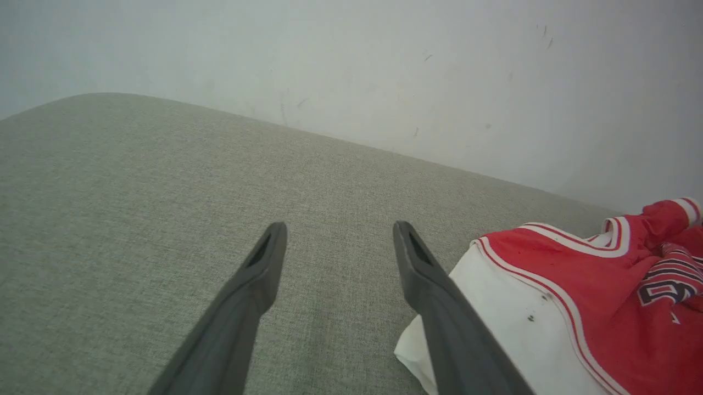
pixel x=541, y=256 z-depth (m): 0.210
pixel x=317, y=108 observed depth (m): 0.522
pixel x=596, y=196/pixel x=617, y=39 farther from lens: pixel x=596, y=196
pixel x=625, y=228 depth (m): 0.221
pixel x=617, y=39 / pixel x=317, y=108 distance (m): 0.507
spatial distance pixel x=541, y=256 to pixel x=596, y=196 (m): 0.544
